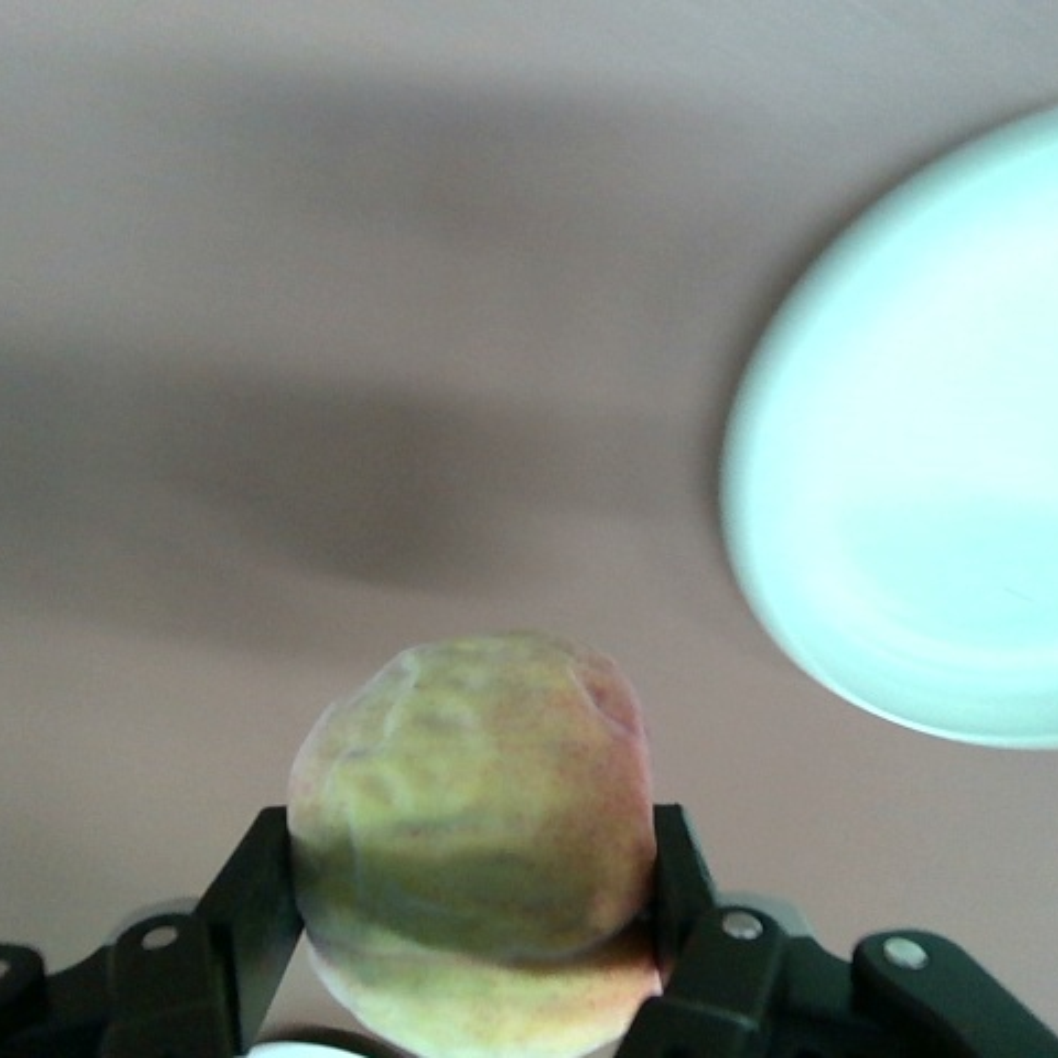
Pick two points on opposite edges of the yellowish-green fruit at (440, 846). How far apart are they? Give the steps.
True size ≈ 5.9 cm
Edges: (294, 849), (653, 843)
Size in the image = √((653 − 294)² + (849 − 843)²) = 359 px
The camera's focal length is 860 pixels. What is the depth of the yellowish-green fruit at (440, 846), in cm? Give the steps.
Distance = focal length × true size / size in the image = 860 × 5.9 / 359 = 14.1 cm
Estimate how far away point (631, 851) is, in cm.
13.6
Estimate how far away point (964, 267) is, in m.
0.260
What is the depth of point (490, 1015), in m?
0.130
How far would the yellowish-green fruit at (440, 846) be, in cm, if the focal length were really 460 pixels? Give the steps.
Distance = focal length × true size / size in the image = 460 × 5.9 / 359 = 7.6 cm
